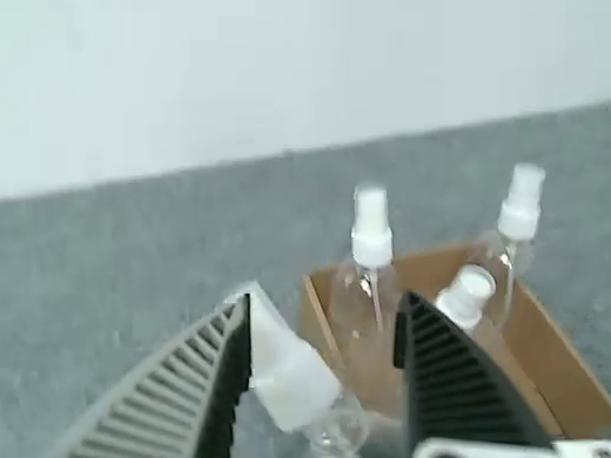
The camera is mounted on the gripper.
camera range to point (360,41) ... 48.5 cm
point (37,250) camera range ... 40.8 cm
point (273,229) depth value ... 44.0 cm
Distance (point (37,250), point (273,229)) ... 18.1 cm
